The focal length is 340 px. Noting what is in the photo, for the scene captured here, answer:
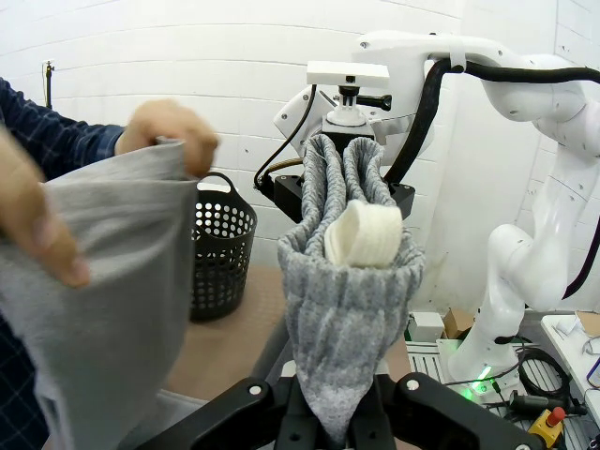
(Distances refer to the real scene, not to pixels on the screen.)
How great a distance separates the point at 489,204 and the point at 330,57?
113.3 centimetres

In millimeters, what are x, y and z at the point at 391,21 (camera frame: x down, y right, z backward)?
(-1005, 453, -1387)

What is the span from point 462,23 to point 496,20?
197mm

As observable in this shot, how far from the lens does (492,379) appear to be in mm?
679

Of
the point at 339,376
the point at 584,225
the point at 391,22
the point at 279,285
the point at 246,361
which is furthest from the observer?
the point at 584,225

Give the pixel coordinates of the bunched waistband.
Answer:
(345, 309)

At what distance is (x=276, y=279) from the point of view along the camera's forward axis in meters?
0.820

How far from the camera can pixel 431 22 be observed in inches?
53.70

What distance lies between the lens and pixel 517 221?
1.652 m

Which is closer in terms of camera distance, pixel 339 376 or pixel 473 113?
pixel 339 376

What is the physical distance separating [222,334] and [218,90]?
1.324 meters

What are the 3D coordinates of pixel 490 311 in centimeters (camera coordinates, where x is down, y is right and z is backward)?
(18.4, 42.5, -64.9)

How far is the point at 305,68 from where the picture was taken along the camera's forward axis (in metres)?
1.515

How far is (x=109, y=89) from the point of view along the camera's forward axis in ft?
5.177

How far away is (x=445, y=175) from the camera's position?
5.258ft

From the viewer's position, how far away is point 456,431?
7.7 centimetres

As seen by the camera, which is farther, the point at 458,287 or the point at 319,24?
the point at 458,287

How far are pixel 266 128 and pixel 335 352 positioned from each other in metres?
1.642
